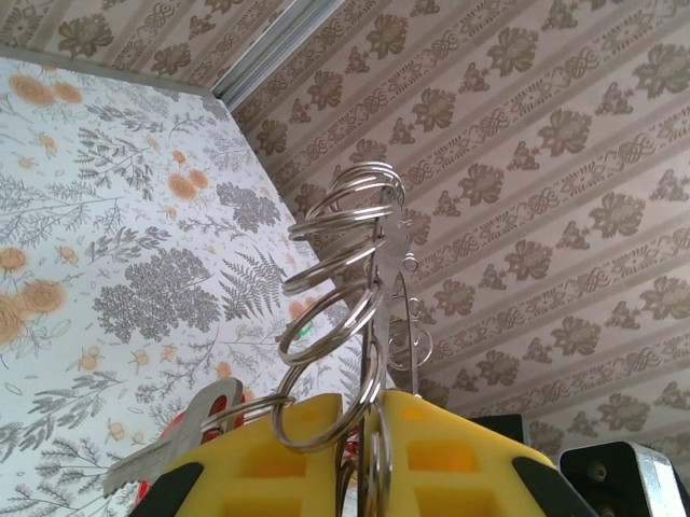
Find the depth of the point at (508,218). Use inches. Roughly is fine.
Roughly 26 inches.
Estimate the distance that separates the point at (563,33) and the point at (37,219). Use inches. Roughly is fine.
It comes to 27 inches.
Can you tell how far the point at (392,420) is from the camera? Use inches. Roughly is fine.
3 inches or so.
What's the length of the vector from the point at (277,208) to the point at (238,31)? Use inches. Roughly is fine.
11 inches or so.
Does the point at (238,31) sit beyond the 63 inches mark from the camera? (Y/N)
N
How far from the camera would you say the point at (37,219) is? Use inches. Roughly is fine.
It's about 15 inches away.
